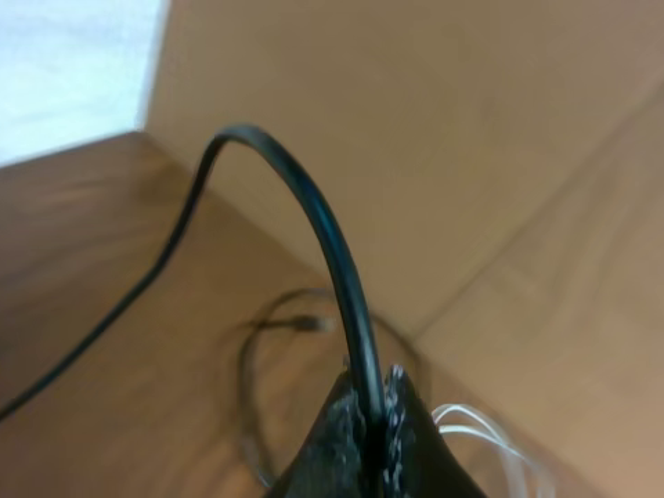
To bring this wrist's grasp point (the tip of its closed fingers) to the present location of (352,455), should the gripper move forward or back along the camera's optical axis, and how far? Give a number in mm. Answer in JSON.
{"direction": "back", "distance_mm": 30}

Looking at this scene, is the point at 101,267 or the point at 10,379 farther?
the point at 101,267

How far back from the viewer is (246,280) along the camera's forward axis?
477 mm

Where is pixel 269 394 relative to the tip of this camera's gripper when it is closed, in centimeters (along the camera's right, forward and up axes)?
(-6.1, 29.9, -9.2)

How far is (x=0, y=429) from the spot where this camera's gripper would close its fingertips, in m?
0.305

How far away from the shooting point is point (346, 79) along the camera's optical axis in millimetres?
408

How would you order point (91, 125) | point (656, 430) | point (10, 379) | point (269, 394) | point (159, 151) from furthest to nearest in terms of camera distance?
1. point (159, 151)
2. point (91, 125)
3. point (656, 430)
4. point (269, 394)
5. point (10, 379)

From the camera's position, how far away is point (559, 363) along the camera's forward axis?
17.25 inches

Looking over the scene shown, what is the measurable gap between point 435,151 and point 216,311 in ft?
0.825

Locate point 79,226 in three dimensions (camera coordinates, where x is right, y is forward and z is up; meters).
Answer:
(-0.232, 0.431, 0.021)

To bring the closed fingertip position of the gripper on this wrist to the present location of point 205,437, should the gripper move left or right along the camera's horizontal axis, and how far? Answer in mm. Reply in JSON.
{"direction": "left", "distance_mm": 102}

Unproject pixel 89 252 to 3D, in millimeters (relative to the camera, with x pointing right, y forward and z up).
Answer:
(-216, 416, -3)

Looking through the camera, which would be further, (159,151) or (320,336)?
(159,151)

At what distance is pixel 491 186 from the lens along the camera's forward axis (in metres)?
0.390

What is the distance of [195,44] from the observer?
1.536 feet

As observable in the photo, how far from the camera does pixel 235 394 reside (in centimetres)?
38.1

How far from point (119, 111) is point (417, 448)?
0.535 meters

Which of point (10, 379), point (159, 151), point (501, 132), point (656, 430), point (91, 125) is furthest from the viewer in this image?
point (159, 151)

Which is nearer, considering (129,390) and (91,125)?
(129,390)

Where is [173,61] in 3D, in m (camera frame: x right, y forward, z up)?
(-0.168, 0.491, 0.201)

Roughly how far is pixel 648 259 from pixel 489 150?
162 mm

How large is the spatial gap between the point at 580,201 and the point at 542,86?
0.100 m

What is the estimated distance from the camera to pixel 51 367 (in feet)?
1.098

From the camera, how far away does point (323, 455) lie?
0.066 meters

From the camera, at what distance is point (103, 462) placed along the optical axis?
1.007ft

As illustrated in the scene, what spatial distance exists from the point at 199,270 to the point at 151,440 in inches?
6.82

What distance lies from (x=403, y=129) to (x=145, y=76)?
11.72 inches
